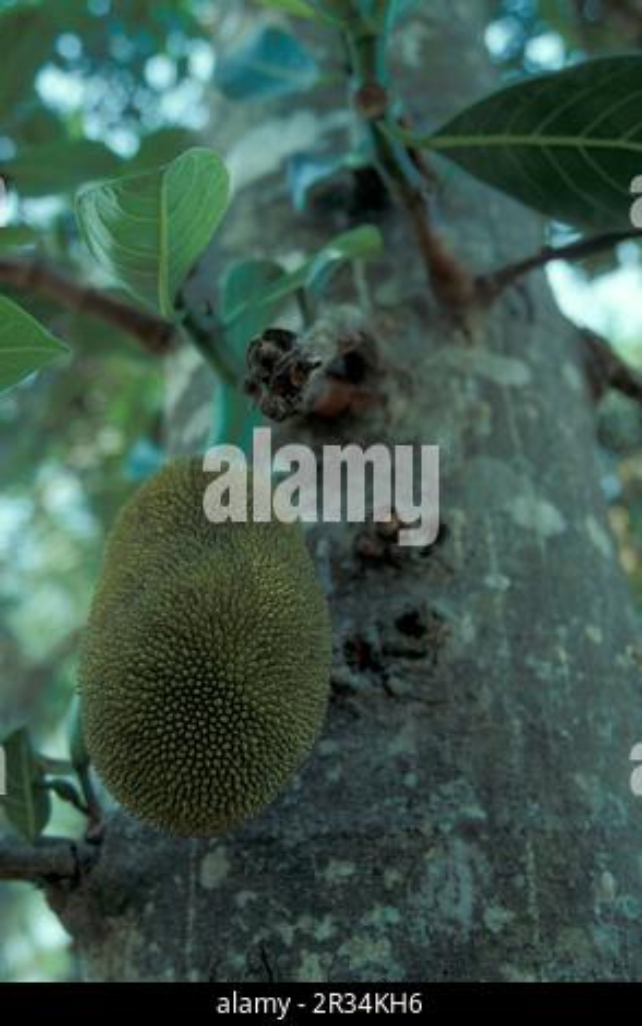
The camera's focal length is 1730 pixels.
[request] What's the distance to the green jackfruit at [199, 660] from the camera position?
[reply] It's 1111 millimetres away.
[request] I'd like the real length of the green jackfruit at [199, 660], please.
[reply] It measures roughly 239 millimetres.
[request] Would the sunlit leaf at [156, 223] make it through a 51 millimetres-wide passage?
[reply] No
[request] Report the depth value at the twig at [402, 162].
[reply] 1358 millimetres or so.
